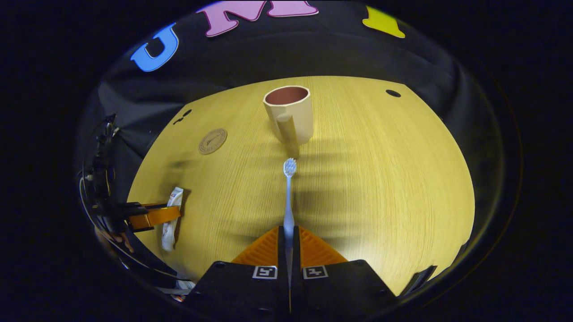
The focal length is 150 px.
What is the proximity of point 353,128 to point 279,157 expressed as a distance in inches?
6.51

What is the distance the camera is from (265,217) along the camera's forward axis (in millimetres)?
201

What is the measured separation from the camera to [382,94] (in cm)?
32.4

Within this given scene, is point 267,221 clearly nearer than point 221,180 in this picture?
Yes

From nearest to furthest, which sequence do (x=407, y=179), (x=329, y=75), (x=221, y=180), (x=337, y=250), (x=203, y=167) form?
1. (x=337, y=250)
2. (x=407, y=179)
3. (x=221, y=180)
4. (x=203, y=167)
5. (x=329, y=75)

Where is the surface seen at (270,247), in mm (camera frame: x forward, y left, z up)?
(97, 13, -75)

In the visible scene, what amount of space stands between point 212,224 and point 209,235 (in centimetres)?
2.3

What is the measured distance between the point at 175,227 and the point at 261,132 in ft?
1.000

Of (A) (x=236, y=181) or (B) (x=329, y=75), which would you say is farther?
(B) (x=329, y=75)

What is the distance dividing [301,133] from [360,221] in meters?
0.181

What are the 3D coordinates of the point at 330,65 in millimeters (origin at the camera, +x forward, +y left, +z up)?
(387, -157, 414)

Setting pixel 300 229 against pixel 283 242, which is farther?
pixel 300 229

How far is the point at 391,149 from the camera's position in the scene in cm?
21.9

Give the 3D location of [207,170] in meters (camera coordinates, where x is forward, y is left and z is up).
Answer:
(0.281, 0.173, -0.012)

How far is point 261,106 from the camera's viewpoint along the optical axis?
0.381 m

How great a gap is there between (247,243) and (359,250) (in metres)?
0.161

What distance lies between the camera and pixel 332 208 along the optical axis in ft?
0.620

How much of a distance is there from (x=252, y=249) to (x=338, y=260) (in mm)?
66

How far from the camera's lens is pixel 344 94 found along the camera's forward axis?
34.7 cm

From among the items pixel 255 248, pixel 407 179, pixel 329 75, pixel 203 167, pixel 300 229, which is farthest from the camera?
pixel 329 75

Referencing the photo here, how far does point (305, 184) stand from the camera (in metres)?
0.219

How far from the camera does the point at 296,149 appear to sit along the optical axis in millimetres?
218

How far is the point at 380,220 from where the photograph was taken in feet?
0.525
